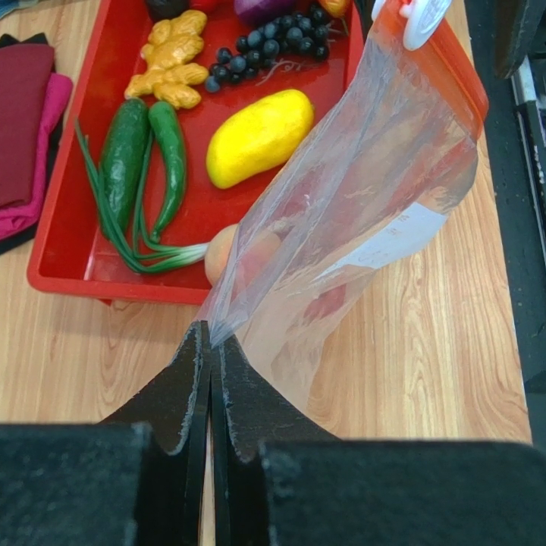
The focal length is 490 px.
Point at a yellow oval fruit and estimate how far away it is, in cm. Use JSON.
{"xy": [258, 136], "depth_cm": 47.4}
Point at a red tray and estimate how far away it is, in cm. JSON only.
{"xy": [65, 233], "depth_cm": 49.8}
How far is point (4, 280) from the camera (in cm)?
56.3
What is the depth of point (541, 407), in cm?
40.5
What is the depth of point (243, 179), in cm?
50.0
